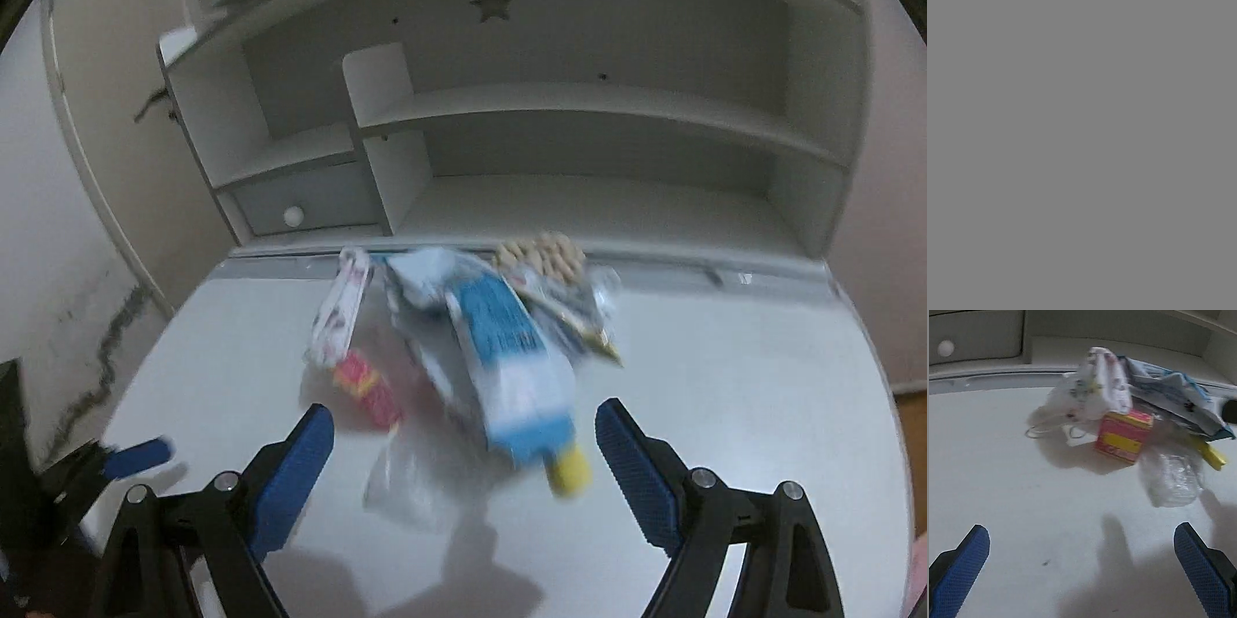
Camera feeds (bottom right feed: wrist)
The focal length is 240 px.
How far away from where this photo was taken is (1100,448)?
23.1cm

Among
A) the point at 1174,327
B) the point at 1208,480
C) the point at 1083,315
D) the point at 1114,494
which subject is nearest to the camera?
the point at 1114,494

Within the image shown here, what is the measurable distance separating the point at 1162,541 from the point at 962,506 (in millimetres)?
163

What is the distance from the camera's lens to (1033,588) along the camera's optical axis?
0.141m

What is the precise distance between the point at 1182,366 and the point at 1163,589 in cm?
46.1

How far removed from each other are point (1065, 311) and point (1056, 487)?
39.1cm

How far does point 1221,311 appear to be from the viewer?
45.9 cm

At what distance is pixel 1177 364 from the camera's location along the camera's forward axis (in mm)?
466

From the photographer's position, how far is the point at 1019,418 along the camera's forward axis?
250mm

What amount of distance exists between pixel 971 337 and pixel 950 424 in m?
0.158

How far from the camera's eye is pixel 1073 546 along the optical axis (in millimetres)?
167

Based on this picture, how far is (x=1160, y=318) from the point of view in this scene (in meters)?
0.463

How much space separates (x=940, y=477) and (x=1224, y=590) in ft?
0.696

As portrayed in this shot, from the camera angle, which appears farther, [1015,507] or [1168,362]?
[1168,362]

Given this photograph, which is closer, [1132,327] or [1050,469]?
[1050,469]

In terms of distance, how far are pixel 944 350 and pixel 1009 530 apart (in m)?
0.283

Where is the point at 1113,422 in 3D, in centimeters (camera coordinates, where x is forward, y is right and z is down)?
(20.7, 2.7, -3.6)

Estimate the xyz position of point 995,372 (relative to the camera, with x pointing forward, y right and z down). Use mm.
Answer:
(310, -125, -132)

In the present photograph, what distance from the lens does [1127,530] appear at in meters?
0.183

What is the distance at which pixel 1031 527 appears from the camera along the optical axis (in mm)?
171

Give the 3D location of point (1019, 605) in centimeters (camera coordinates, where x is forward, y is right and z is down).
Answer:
(13.1, -4.0, 9.1)

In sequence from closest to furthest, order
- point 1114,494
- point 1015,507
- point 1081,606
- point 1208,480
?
1. point 1081,606
2. point 1015,507
3. point 1114,494
4. point 1208,480

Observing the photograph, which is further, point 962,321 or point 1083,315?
point 1083,315
